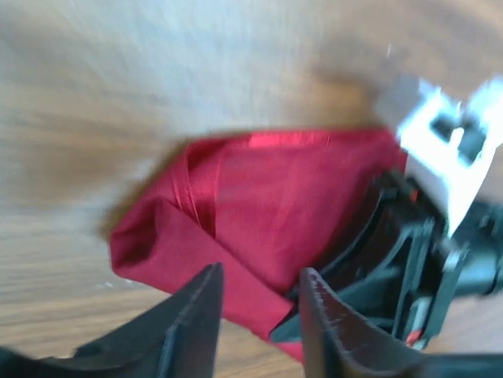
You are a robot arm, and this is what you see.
Q: The bright red cloth napkin at pixel [256, 202], left or right of the fingertips, and how much (millimetres)?
A: 6 mm to the left
Q: If the end effector travels 200 mm straight along where it's pointed, does it stop short of the bright red cloth napkin at pixel [256, 202]?
A. No
B. Yes
A: A.
